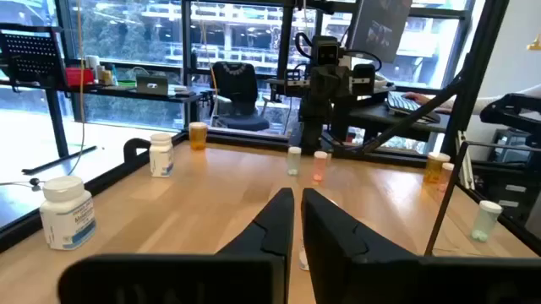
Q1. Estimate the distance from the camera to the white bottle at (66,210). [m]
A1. The z-distance from the camera to the white bottle at (66,210) is 0.324 m.

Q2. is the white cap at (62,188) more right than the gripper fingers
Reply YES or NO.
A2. NO

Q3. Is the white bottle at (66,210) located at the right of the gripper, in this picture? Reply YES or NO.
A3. NO

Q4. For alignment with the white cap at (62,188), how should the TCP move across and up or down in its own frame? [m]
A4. The in-plane displacement from the gripper axis to the white cap at (62,188) amounts to 0.260 m to the left and 0.092 m down.

